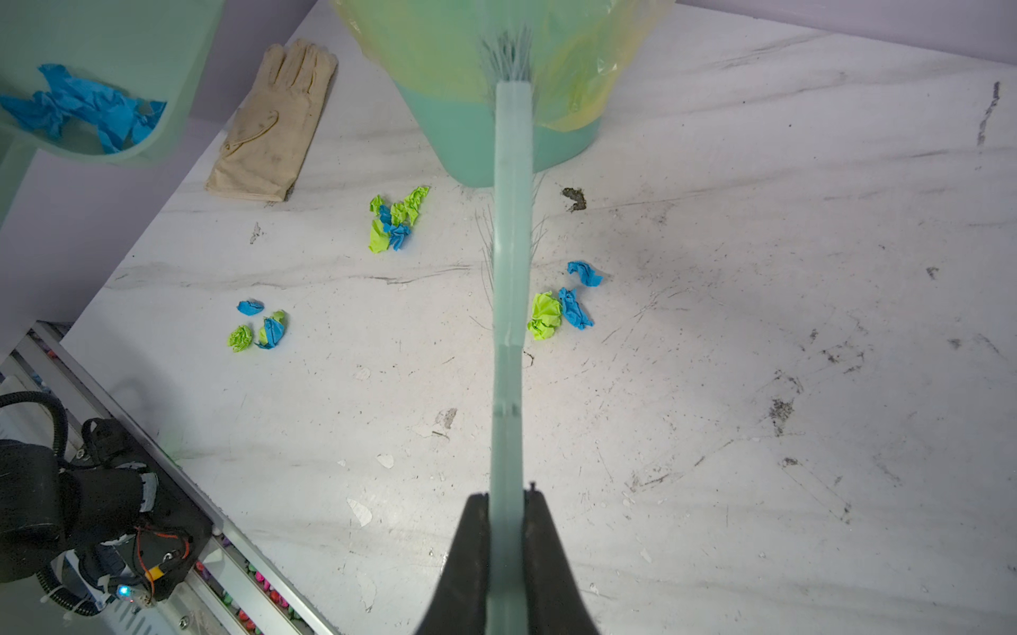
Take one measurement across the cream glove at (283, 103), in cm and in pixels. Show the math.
Actual span ≈ 24.0 cm
Edge pixels: (243, 198), (309, 43)
Apparent span = √((309 - 243)² + (198 - 43)²) = 168 px
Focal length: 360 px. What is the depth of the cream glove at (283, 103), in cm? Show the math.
Depth = focal length · actual span / apparent span = 360 · 24.0 / 168 = 51.4 cm
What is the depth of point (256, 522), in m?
0.343
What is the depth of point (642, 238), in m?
0.352
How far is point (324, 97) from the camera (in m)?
0.492
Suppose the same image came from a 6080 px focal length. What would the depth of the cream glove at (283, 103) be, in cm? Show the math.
Depth = focal length · actual span / apparent span = 6080 · 24.0 / 168 = 868.6 cm
